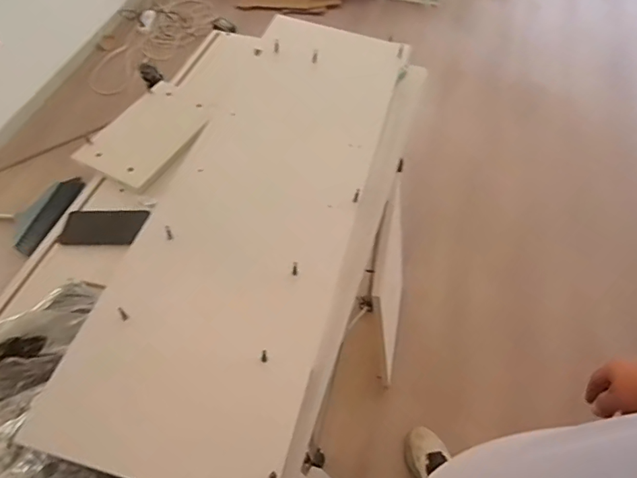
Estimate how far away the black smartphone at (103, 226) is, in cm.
90.1
